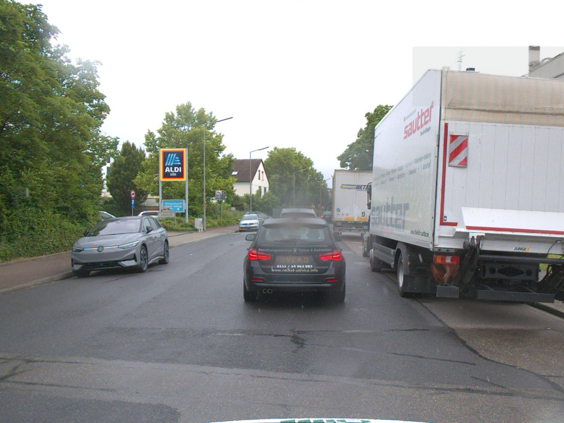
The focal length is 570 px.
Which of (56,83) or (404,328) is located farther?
(56,83)

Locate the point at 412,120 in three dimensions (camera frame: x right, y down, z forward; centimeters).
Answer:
(237, -156, 1025)

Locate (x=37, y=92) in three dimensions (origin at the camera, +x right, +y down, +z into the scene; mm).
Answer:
(-9048, -4220, 21306)

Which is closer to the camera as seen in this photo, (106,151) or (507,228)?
(507,228)

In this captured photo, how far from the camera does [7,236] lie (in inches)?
687

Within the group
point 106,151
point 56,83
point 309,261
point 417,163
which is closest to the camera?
point 309,261

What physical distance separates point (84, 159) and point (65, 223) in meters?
2.68

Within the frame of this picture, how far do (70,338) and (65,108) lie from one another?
631 inches

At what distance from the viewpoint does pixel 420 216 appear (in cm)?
914

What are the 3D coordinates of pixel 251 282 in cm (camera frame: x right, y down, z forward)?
(-49, 108, 906)

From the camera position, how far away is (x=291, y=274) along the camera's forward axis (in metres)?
9.07

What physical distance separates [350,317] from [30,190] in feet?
43.7

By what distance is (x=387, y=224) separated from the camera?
12.5 m

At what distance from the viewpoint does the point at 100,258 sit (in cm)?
1492

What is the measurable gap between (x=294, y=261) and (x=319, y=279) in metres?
0.50

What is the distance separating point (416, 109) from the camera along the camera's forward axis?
9.99 metres

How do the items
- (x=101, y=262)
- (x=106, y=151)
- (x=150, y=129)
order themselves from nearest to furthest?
1. (x=101, y=262)
2. (x=106, y=151)
3. (x=150, y=129)

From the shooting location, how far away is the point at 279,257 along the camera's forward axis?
29.8 feet

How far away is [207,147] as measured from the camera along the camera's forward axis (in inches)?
2158

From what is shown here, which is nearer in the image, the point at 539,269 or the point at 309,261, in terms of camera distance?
the point at 309,261

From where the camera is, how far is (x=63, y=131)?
2373cm

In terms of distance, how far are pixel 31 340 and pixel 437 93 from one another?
637cm

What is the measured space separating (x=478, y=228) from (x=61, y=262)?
1395 centimetres
